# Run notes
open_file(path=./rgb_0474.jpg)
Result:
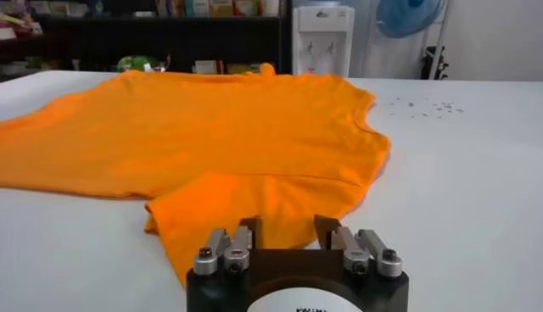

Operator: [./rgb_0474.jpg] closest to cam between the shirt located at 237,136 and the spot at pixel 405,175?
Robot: The spot at pixel 405,175.
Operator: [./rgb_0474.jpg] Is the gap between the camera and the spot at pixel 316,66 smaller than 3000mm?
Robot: Yes.
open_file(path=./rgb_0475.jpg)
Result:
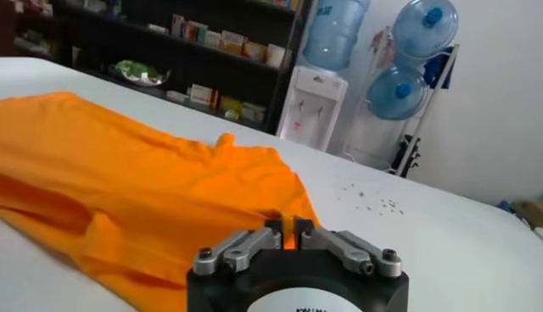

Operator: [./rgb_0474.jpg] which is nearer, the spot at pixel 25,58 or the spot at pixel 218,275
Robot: The spot at pixel 218,275.
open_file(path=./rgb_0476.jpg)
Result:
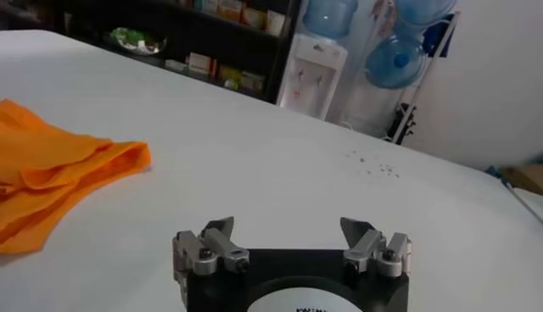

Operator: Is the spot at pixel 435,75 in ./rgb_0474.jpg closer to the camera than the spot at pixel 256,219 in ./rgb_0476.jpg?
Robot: No.
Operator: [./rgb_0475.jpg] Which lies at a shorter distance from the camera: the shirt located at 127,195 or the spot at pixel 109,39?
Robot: The shirt located at 127,195.
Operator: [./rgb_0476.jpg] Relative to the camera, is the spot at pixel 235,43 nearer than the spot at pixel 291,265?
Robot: No.
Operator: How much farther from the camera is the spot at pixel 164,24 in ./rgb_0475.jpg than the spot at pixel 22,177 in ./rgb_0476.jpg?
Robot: 1617mm.
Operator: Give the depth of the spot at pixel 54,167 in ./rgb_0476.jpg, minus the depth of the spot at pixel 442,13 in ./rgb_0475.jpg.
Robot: -828mm.
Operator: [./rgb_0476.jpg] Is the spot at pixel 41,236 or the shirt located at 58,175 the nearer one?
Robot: The spot at pixel 41,236.
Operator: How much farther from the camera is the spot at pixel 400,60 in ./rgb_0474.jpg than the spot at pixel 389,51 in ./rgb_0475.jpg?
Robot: 295mm.
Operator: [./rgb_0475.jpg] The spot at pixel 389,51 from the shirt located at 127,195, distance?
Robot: About 1453mm.
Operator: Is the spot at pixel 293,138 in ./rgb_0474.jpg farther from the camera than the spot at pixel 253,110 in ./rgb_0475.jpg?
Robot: No.
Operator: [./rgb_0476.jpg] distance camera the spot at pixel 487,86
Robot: About 1695mm.
